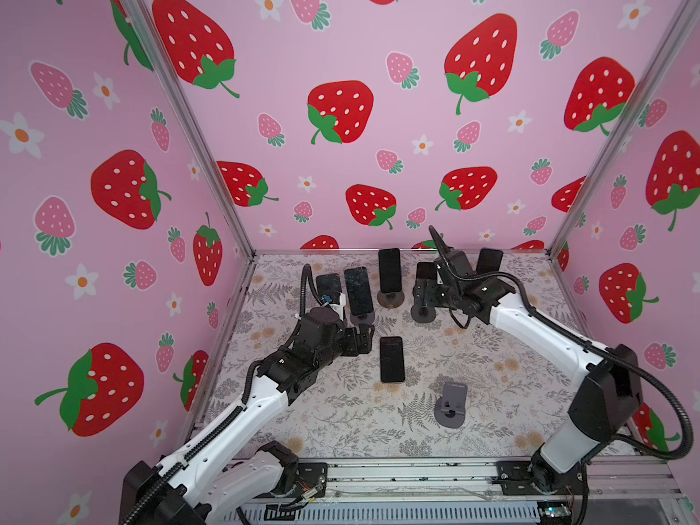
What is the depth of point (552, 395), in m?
0.89
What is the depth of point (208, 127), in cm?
90.2
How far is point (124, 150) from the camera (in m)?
0.68
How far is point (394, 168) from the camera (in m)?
1.02
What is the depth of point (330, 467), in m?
0.78
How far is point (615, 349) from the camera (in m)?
0.47
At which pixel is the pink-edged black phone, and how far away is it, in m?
(392, 363), 0.936 m
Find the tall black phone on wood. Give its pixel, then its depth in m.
(390, 274), 1.008 m
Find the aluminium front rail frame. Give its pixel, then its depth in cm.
(486, 479), 77.0 cm
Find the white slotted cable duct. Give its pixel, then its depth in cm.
(526, 513), 71.7 cm
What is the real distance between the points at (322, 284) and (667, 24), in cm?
104.9
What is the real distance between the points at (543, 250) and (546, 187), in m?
0.30
